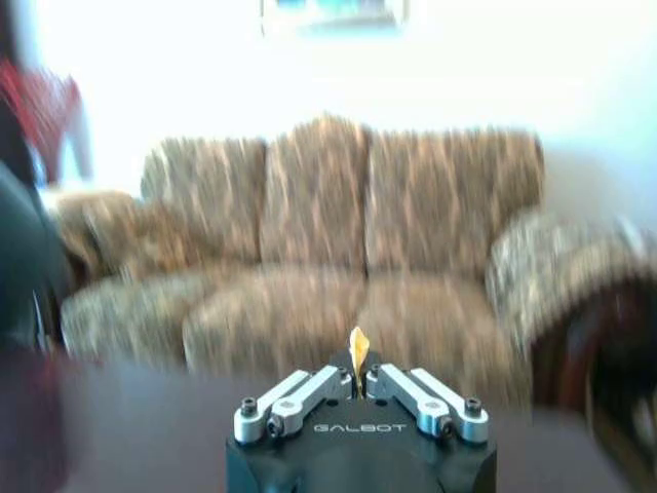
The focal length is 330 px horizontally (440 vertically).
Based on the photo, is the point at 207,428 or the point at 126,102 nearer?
the point at 207,428

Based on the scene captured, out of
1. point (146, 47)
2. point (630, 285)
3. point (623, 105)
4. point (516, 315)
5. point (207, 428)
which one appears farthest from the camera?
point (146, 47)

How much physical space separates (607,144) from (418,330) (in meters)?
1.353

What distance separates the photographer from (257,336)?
3.461 ft

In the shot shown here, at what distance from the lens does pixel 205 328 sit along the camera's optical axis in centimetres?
110.9

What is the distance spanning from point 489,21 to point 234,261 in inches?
61.44

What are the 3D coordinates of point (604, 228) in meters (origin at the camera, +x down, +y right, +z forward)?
(-0.079, 1.250, 1.524)

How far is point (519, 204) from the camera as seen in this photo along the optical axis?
1.426 metres

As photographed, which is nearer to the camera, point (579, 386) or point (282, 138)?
point (579, 386)

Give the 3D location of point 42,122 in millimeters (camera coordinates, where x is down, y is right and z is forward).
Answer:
(-610, -1831, 2103)

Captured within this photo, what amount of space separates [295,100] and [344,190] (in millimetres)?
592

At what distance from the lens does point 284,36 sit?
6.186 feet

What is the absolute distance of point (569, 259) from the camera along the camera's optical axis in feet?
3.009

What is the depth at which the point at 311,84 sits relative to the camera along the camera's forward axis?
6.181 ft

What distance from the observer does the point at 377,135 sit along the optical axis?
1.610 meters

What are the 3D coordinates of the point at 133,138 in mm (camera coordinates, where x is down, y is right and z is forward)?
(-556, -1294, 2174)

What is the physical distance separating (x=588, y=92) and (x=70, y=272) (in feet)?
7.796

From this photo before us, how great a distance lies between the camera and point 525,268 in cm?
108.8

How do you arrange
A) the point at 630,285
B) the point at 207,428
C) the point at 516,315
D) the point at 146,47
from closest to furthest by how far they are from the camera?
the point at 207,428 < the point at 630,285 < the point at 516,315 < the point at 146,47

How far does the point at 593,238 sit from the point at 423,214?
663 mm

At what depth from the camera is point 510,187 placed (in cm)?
142.5

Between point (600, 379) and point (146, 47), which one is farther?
point (146, 47)

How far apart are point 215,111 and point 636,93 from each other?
2.188 m
